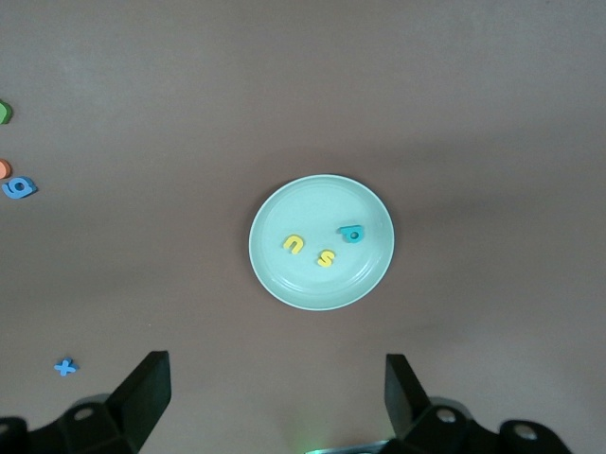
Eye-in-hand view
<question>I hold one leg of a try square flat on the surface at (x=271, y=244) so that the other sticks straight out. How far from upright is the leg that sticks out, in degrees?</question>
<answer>10 degrees.</answer>
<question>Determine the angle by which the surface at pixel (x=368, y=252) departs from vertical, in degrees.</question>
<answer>72 degrees.</answer>
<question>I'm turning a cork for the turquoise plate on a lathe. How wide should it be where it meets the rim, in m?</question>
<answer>0.188 m.</answer>
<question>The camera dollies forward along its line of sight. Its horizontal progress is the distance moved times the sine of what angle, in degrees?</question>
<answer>19 degrees.</answer>
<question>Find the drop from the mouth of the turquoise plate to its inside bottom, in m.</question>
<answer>0.021 m.</answer>
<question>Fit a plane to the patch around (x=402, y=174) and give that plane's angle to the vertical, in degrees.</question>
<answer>90 degrees.</answer>
